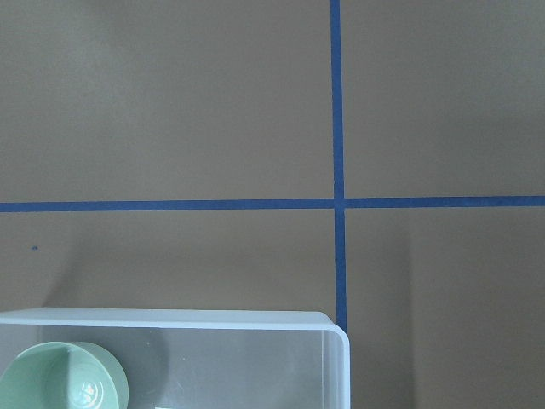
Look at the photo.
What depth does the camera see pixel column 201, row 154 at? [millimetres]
406 mm.
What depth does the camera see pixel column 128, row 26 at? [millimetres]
426 mm.
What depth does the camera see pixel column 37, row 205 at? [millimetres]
418 mm.
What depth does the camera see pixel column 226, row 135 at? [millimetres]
405 mm.
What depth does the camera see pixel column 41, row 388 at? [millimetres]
400 mm.
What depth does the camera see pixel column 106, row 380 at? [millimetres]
395 mm.
